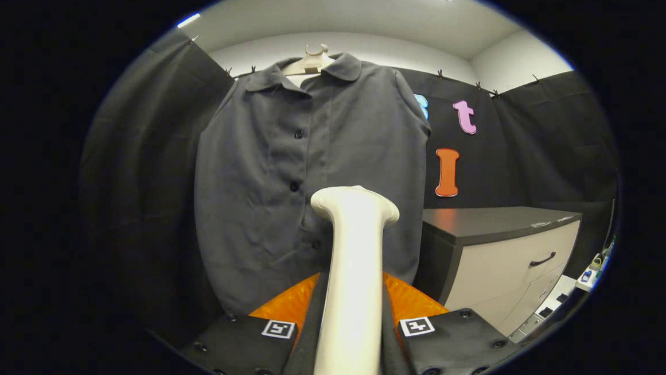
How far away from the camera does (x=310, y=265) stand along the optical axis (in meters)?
0.29

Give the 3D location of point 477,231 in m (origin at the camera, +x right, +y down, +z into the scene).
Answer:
(0.225, 0.077, 0.224)

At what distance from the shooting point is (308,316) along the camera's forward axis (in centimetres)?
7.4

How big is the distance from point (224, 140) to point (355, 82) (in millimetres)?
295

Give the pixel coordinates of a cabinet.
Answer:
(511,259)

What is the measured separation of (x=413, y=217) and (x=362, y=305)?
23.4 cm

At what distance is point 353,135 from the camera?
0.32m

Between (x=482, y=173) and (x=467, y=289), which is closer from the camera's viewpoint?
(x=467, y=289)

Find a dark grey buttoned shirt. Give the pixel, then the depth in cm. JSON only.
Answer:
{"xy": [264, 173], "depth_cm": 31.7}

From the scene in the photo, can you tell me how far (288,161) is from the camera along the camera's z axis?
31.5 cm

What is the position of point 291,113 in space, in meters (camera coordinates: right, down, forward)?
(-0.080, -0.160, 0.327)

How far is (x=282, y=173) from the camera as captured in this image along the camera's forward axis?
12.38 inches

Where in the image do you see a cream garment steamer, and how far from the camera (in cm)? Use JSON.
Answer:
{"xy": [353, 242], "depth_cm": 11.8}

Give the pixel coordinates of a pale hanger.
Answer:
[312,60]

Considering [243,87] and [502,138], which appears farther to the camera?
[502,138]

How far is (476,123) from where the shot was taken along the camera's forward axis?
1.00m

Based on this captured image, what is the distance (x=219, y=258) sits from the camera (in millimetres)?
290

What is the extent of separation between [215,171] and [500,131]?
5.660 ft

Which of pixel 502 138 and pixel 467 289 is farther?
pixel 502 138

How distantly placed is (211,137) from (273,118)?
0.454ft

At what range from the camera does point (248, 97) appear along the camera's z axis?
0.34 metres
